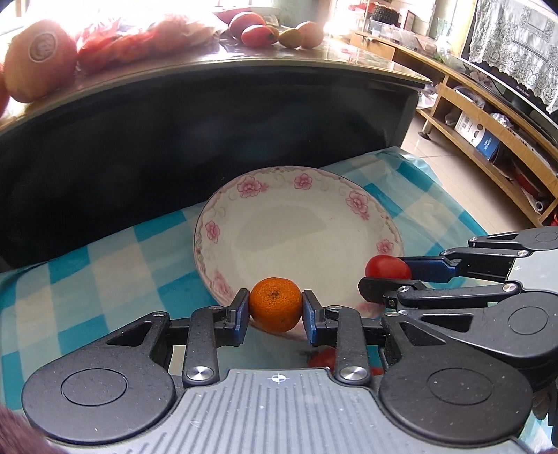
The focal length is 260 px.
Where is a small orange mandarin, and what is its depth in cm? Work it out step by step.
Position in the image: (276, 305)
Edge pixels: (276, 277), (276, 332)
Apparent size = 332 - 277 = 55 px
Real size ~ 3.0 cm
Distance = focal length * real size / apparent size = 260 * 3.0 / 55 = 14.2 cm
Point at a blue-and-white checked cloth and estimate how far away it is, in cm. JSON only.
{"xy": [105, 265], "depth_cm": 20.5}
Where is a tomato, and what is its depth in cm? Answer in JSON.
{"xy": [387, 267], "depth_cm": 16.7}
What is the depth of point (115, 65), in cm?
16.9
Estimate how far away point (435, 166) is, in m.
0.894
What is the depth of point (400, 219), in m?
0.275
